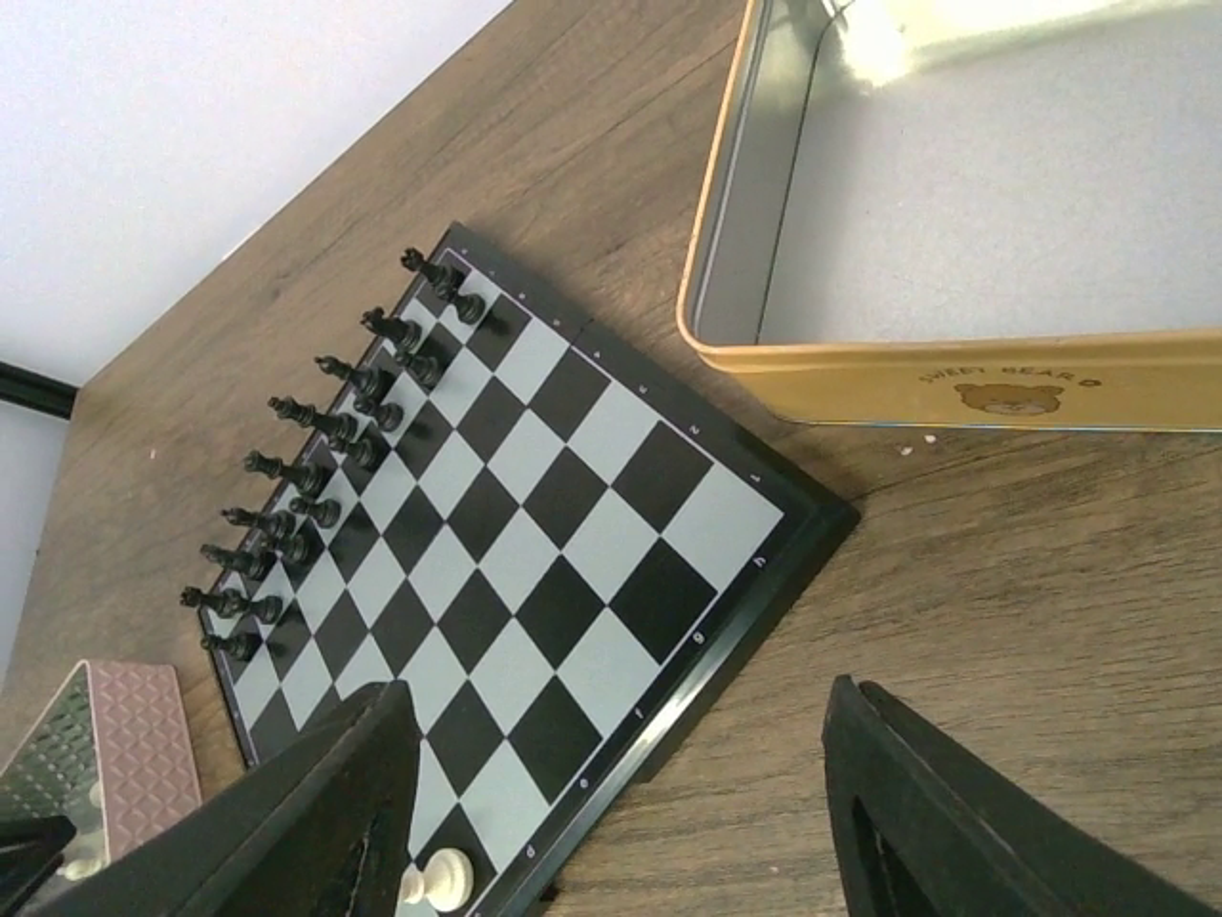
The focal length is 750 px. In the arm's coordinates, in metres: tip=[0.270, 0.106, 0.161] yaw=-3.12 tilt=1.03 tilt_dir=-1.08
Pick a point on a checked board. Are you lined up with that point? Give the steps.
Checked board: at (566, 553)
Where the gripper would land if lowered vertically: (940, 767)
Error right in the image ≈ -0.118 m
Error up in the image ≈ 0.077 m
Image right, in the arm's axes = (cos(yaw), sin(yaw)) = (cos(-3.12), sin(-3.12)) = (-1.000, -0.022)
Image up, in the arm's axes = (-sin(yaw), cos(yaw)) = (0.022, -1.000)
Move = error right · image right + error up · image up = -0.118 · (-1.000, -0.022) + 0.077 · (0.022, -1.000) = (0.120, -0.074) m
Goal = tip + move = (0.270, 0.106) + (0.120, -0.074) = (0.390, 0.032) m
Distance to move = √(0.120² + (-0.074)²) = 0.141 m
Lined up (within 0.02 m)? 0.141 ≥ 0.02, so no
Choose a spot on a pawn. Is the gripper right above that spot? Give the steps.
Pawn: at (325, 511)
Where the gripper would land if lowered vertically: (940, 767)
Error right in the image ≈ -0.274 m
Error up in the image ≈ 0.126 m
Image right, in the arm's axes = (cos(yaw), sin(yaw)) = (cos(-3.12), sin(-3.12)) = (-1.000, -0.022)
Image up, in the arm's axes = (-sin(yaw), cos(yaw)) = (0.022, -1.000)
Move = error right · image right + error up · image up = -0.274 · (-1.000, -0.022) + 0.126 · (0.022, -1.000) = (0.277, -0.120) m
Goal = tip + move = (0.270, 0.106) + (0.277, -0.120) = (0.547, -0.014) m
Distance to move = √(0.277² + (-0.120)²) = 0.302 m
Lined up (within 0.02 m)? 0.302 ≥ 0.02, so no
